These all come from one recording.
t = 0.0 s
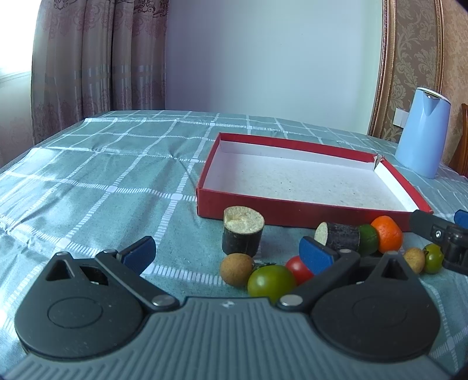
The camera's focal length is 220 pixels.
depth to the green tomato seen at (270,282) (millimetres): 131
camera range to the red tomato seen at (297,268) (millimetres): 147
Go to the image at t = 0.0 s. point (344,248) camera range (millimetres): 166
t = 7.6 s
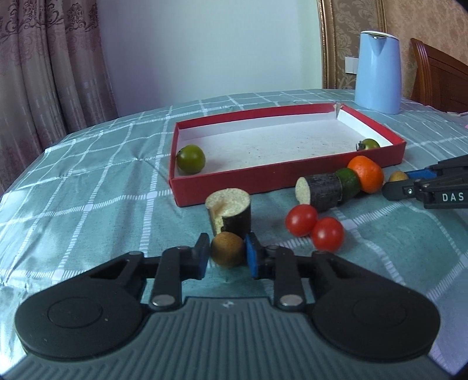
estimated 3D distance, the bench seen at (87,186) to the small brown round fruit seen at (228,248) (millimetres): 252
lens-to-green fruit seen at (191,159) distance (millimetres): 256
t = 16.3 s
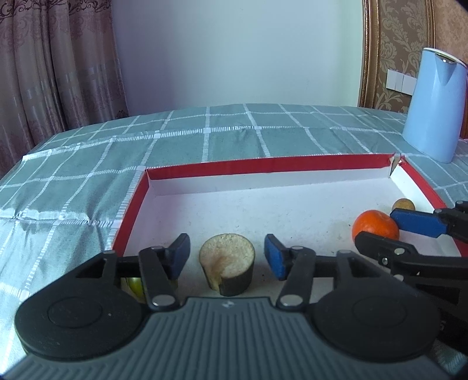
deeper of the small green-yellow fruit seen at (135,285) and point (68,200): point (68,200)
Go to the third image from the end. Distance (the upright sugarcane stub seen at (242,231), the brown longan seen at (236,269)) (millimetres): 32
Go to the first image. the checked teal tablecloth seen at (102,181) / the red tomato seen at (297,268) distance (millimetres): 263
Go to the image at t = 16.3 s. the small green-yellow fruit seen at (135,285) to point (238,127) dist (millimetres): 333
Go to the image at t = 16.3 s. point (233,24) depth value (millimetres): 799
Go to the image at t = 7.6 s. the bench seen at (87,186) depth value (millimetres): 276
